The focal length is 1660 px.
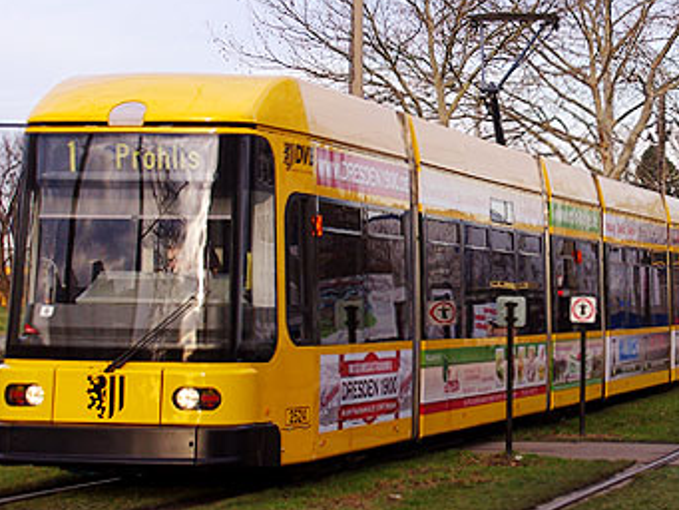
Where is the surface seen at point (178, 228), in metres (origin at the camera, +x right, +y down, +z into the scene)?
(-1.25, -0.21, 13.00)

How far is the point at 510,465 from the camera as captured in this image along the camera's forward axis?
16353 mm

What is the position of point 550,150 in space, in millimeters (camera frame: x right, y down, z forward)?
(5130, -2541, 40056)

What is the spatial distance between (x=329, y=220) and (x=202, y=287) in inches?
73.1

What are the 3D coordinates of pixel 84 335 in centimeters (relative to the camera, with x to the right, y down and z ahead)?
(-195, 61, 1296)

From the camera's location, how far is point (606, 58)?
121 feet

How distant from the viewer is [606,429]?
20.8 meters

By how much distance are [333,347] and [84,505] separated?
8.20 feet

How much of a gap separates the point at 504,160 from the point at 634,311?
22.7 feet

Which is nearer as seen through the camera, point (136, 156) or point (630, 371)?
point (136, 156)

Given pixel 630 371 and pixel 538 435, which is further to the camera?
pixel 630 371

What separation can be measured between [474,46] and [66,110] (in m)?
21.0

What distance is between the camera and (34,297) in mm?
13153

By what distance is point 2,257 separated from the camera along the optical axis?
174ft

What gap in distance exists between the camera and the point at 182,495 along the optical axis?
13.9 metres

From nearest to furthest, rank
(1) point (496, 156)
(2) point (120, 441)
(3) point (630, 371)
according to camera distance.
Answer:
(2) point (120, 441), (1) point (496, 156), (3) point (630, 371)

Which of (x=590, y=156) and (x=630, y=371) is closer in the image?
(x=630, y=371)

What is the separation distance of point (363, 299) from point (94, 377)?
3.09 m

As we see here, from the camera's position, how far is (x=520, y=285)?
19.9 meters

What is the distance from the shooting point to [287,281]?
13.4 meters

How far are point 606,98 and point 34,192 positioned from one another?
1011 inches

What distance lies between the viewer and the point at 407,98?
35.3 m

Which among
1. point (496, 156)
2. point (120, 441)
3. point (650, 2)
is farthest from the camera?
point (650, 2)
